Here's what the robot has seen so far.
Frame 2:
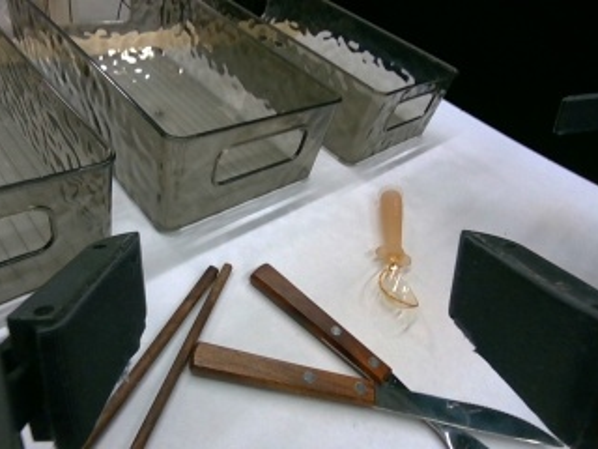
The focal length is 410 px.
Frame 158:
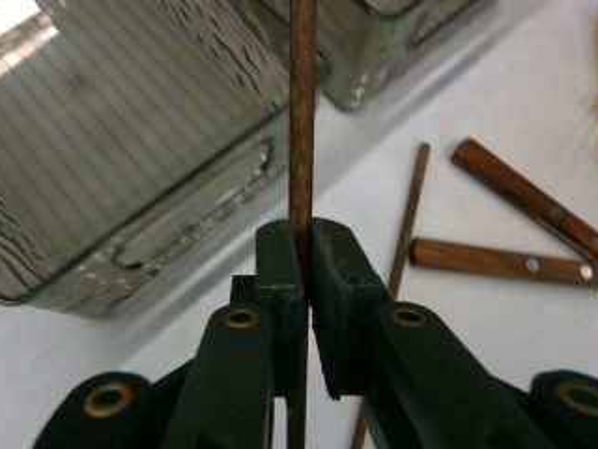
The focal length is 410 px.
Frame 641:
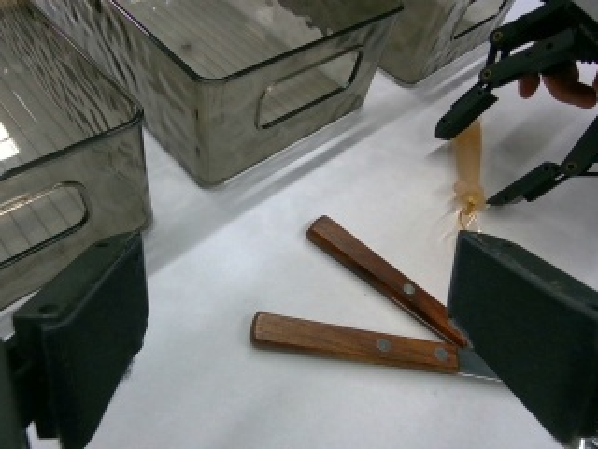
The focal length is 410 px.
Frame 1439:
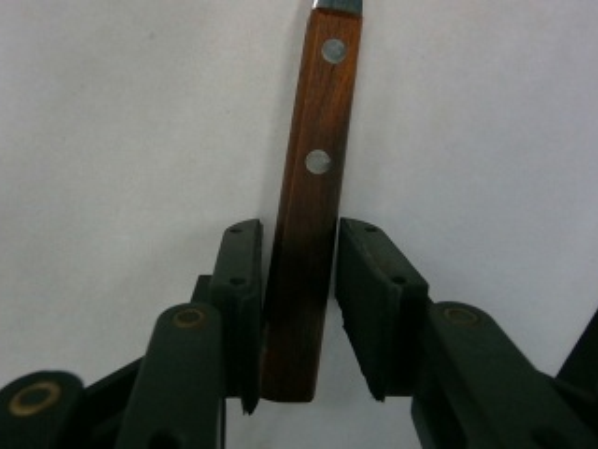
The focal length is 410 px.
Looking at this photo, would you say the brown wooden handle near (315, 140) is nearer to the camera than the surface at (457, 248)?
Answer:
yes
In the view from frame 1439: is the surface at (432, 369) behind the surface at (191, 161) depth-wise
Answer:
no
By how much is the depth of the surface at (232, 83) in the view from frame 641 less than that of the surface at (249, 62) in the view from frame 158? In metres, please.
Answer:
0.030
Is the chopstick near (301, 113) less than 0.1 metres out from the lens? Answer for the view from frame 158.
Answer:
yes
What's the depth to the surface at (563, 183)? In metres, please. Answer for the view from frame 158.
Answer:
0.246
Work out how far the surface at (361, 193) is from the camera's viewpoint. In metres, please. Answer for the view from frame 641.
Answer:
0.258
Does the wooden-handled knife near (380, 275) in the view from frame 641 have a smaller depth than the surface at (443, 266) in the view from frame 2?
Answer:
yes
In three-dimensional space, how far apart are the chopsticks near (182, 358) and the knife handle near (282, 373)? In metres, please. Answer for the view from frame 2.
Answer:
0.052
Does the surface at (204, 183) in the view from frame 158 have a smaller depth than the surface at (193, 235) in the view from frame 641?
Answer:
yes
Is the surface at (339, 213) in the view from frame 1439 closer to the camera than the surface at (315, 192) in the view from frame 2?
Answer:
yes
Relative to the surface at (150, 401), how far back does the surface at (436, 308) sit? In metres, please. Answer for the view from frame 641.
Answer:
0.043
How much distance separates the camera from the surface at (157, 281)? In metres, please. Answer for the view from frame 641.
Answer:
0.198
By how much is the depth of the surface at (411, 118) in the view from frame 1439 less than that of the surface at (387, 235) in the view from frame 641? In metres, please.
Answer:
0.132
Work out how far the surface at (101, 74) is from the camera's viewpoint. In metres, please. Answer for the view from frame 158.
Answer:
0.237
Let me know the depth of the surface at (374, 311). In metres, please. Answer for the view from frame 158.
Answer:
0.073
